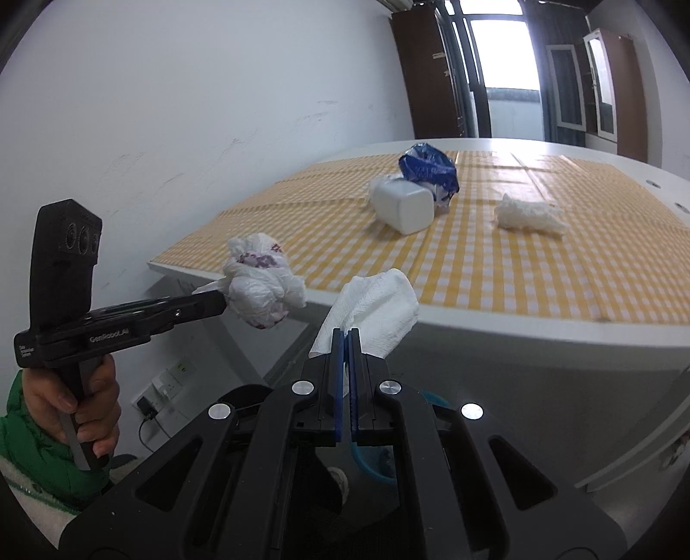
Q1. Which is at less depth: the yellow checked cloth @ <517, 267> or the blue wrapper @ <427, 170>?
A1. The yellow checked cloth.

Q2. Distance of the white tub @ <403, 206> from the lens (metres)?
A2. 0.303 meters.

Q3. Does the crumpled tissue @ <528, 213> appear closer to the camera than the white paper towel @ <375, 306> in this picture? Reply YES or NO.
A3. NO.

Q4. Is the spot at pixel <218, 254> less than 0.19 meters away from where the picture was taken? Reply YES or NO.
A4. NO.

